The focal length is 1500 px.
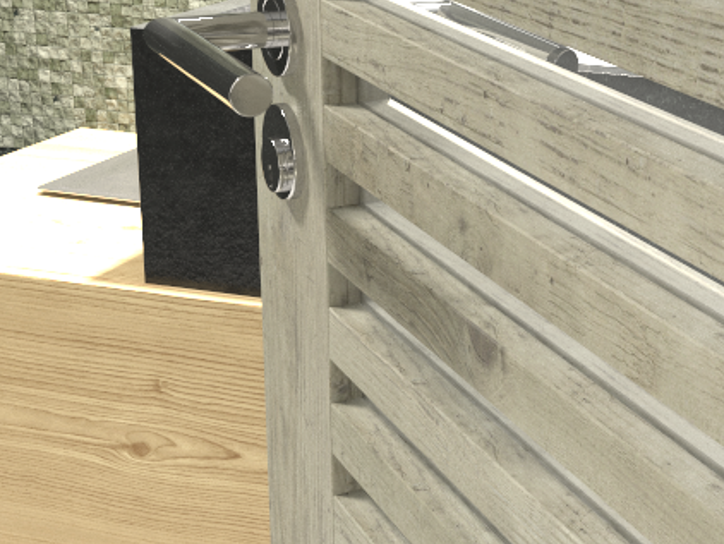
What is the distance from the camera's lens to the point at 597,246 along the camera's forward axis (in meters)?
0.68

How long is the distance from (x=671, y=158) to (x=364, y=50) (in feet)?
1.06

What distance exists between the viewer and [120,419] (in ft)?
6.77

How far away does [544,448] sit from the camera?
2.36 ft

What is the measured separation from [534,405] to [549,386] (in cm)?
2

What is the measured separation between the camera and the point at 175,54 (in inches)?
35.8

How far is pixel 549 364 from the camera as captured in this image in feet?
2.38

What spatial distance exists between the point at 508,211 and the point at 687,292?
14 centimetres

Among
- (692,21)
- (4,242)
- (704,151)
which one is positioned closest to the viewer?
(692,21)

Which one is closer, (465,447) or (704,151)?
(704,151)

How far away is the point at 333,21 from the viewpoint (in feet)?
2.99

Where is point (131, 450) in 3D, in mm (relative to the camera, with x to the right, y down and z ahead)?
(-277, 221, 2072)

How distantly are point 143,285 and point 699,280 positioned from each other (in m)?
1.45

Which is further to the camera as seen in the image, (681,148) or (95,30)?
(95,30)

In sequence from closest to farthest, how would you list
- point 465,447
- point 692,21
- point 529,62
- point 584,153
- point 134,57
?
point 692,21
point 584,153
point 529,62
point 465,447
point 134,57

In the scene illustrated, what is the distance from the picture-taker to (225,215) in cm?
193

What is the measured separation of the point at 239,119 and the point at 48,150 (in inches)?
32.0

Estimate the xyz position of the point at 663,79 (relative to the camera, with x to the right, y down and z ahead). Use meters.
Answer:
(0.11, -0.07, 0.57)

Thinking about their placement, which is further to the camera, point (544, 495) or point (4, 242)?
point (4, 242)

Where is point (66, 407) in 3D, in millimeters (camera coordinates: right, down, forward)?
(-358, 166, 2094)

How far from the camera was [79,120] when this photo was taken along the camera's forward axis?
2.75m

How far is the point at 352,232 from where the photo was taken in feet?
3.06

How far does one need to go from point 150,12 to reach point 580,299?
205 cm
